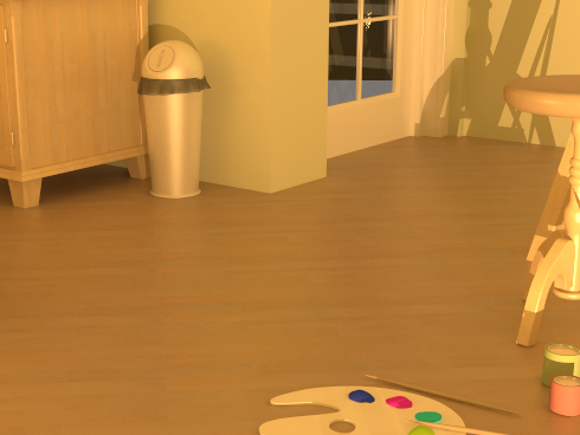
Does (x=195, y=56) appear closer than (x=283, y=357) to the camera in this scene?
No

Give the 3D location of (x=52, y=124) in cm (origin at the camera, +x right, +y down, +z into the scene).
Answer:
(-82, -32, 356)

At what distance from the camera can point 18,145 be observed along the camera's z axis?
3.44m

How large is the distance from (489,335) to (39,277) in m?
1.18

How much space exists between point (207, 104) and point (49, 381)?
6.14 feet

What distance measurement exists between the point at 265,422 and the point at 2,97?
1914 millimetres

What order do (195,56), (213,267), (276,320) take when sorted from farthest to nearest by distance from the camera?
(195,56) → (213,267) → (276,320)

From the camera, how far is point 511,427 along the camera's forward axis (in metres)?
1.95

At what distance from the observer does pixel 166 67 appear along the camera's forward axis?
3524 millimetres

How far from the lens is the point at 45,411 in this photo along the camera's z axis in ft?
6.45

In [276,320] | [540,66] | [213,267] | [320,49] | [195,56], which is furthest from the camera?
[540,66]

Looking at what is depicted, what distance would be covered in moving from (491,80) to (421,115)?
0.33 m

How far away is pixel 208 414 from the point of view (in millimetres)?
1973

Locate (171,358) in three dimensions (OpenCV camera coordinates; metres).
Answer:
(-0.26, 0.30, 2.24)

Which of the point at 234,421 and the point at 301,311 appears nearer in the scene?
the point at 234,421

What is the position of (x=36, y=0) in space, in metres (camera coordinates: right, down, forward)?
(-0.84, -0.72, 3.42)

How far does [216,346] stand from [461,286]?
742 millimetres

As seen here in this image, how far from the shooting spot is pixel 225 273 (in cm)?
282

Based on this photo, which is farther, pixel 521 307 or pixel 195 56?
pixel 195 56

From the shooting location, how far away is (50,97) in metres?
3.53

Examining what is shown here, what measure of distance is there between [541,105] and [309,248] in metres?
1.00

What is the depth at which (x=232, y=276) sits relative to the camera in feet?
9.18

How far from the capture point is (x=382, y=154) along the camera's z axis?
4398mm
